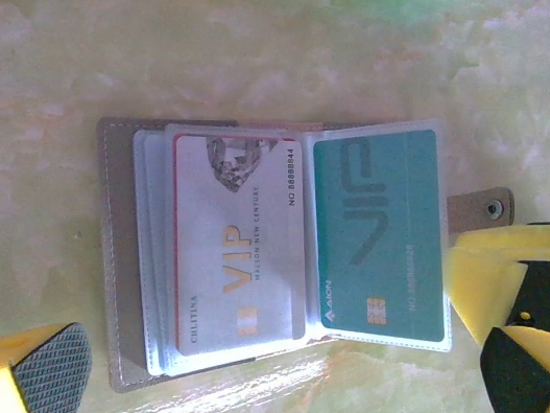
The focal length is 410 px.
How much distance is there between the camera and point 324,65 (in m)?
0.204

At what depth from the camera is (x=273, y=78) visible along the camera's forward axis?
0.193 metres

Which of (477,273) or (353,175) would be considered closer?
(477,273)

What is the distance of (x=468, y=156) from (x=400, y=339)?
13.1 centimetres

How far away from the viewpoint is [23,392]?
0.078 metres

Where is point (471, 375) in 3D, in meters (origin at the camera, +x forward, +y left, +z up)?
(0.233, -0.112, -0.096)

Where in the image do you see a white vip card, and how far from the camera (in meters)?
(235,246), 0.168 meters

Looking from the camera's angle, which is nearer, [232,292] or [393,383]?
[232,292]

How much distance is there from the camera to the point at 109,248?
16.1cm

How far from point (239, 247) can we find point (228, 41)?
0.093 metres

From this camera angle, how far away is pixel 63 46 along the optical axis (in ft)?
0.517

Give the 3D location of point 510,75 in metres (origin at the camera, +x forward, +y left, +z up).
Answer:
(0.260, -0.154, 0.085)

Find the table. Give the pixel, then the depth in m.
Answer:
(261, 37), 0.191 m

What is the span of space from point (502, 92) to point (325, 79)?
0.432 ft

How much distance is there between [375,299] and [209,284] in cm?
6.8

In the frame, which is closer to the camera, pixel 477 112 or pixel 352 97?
pixel 352 97

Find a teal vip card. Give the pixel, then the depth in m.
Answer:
[377,239], 0.166 m

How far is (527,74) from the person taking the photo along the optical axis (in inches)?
10.53

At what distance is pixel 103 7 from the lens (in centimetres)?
16.4

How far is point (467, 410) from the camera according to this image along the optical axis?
0.230 meters
